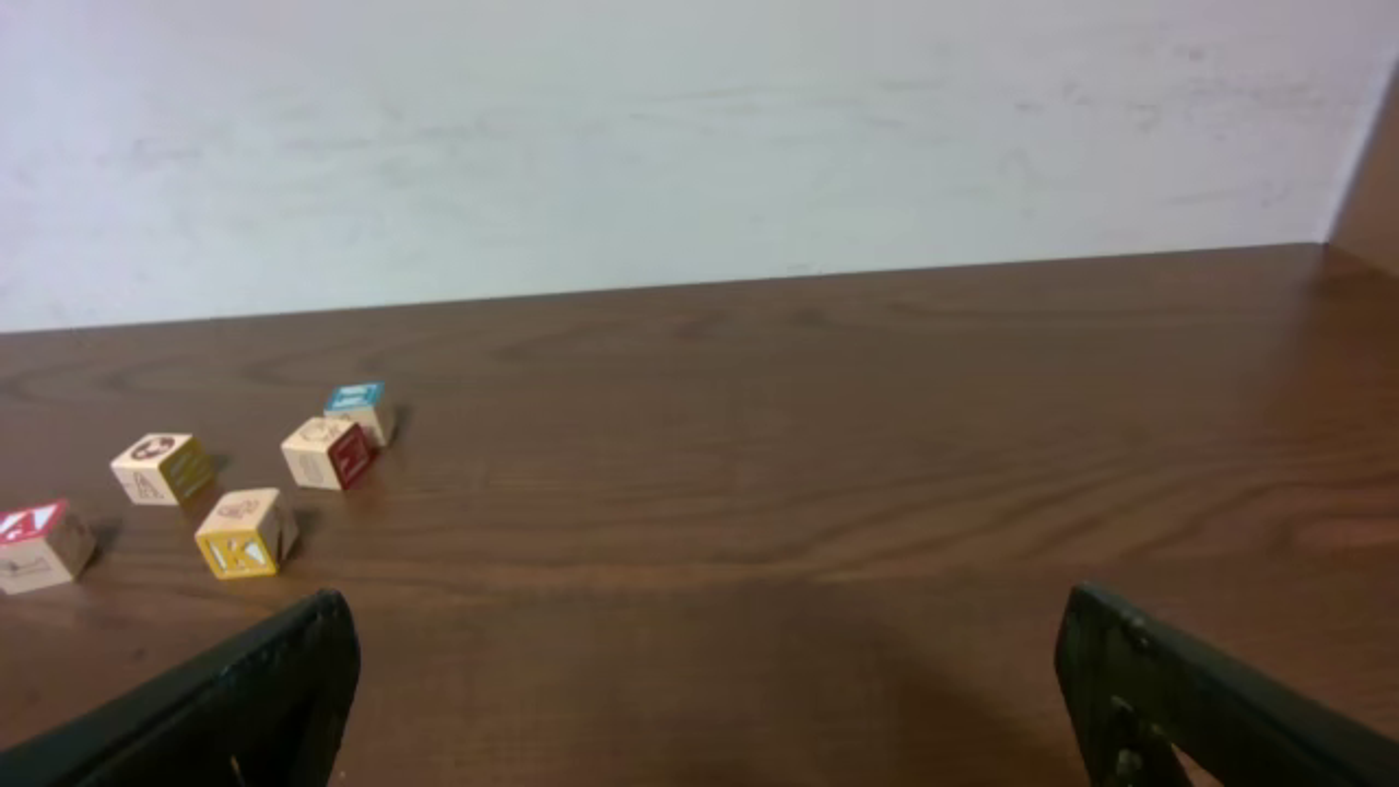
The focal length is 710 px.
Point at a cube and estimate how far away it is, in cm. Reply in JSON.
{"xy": [46, 538], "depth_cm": 33.6}
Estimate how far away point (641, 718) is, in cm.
27.0
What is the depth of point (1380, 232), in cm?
57.0
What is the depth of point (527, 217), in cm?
57.4
